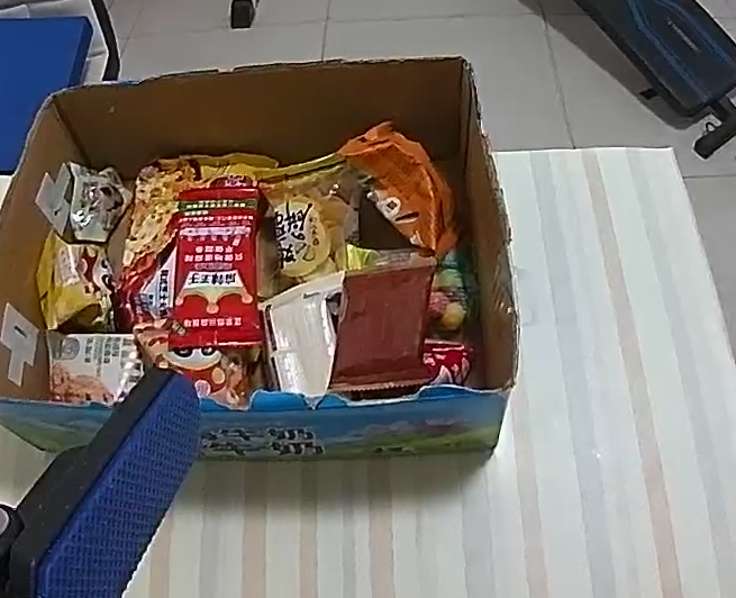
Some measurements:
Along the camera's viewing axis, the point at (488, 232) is 42.0 centimeters out.
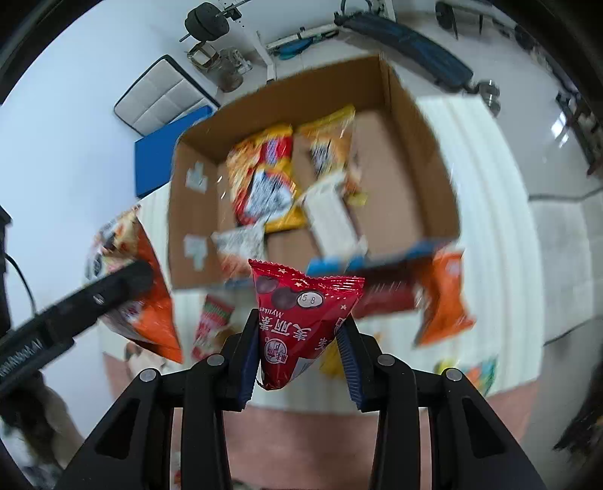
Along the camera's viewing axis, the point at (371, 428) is 24.7 centimeters out.
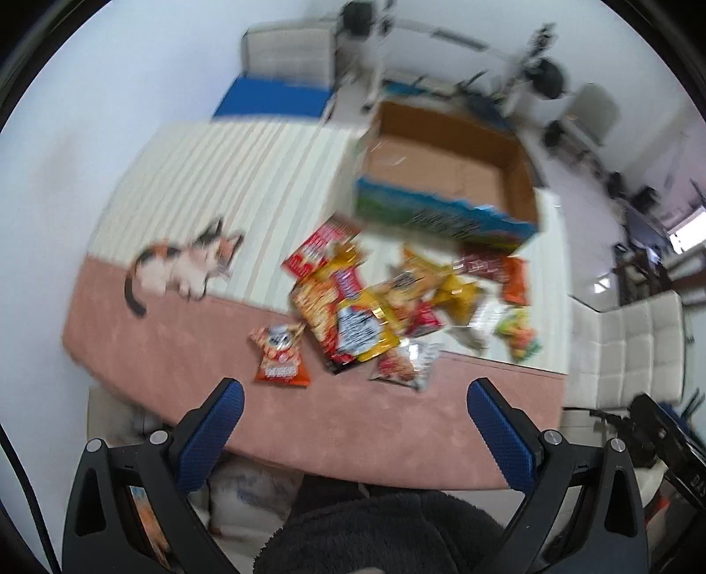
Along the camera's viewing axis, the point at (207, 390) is 38.1 centimeters out.
